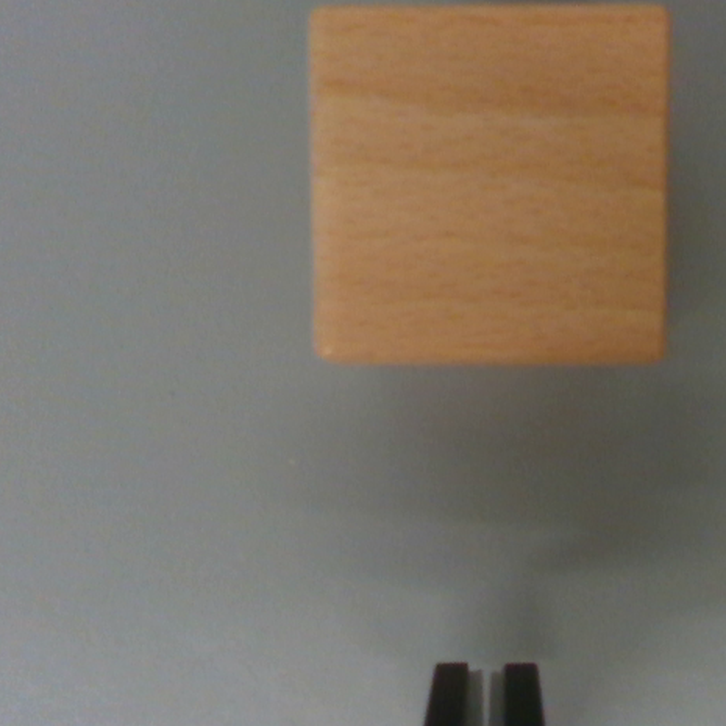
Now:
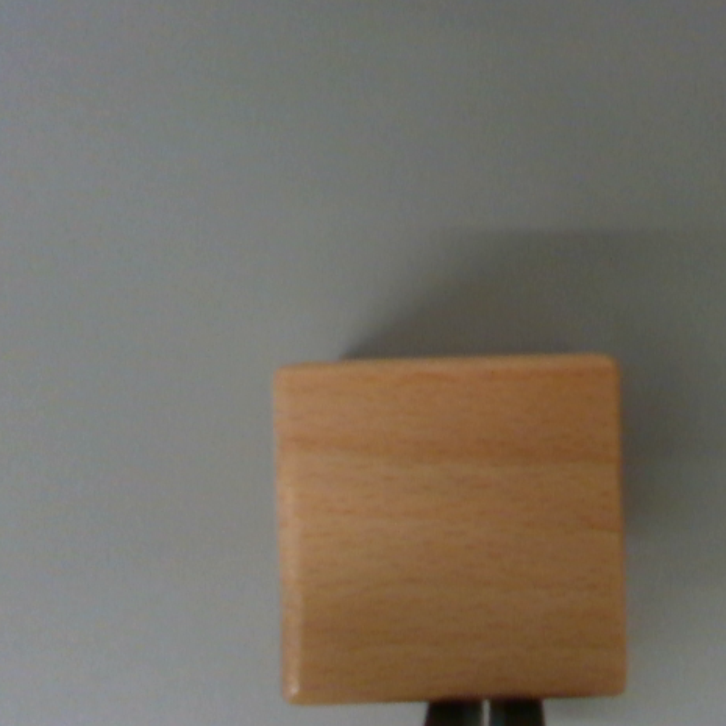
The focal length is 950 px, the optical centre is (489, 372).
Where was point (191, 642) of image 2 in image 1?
[208, 145]
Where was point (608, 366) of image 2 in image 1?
moved
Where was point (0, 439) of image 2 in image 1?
out of view
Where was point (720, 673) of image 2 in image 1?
out of view
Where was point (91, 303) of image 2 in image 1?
out of view
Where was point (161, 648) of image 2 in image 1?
[178, 151]
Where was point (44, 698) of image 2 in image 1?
[58, 202]
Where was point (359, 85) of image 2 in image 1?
out of view
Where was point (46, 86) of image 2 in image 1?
out of view
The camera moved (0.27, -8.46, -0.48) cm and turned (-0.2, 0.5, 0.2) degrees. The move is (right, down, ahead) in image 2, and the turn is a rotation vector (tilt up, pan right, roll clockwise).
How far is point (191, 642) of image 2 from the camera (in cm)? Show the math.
In image 1: (208, 145)
Lens distortion: small
Without the rotation = (208, 145) rotated by (0.2, -0.5, -0.2) degrees = (198, 142)
Parallax in y = 142 − 642 = -500 px
Pixels from centre = 142 − 372 = -230 px
Depth = (focal length × move down − pixels from centre × move ahead) ÷ parallax = (950 × (-8.46) − (-230) × (-0.48)) ÷ (-500) = (-8037 − 110.4) ÷ (-500) = -8147.4 ÷ (-500) = 16.3 cm
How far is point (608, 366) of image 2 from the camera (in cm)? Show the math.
In image 1: it moved, so can't triangulate
Estimated depth ≈ 11.9 cm
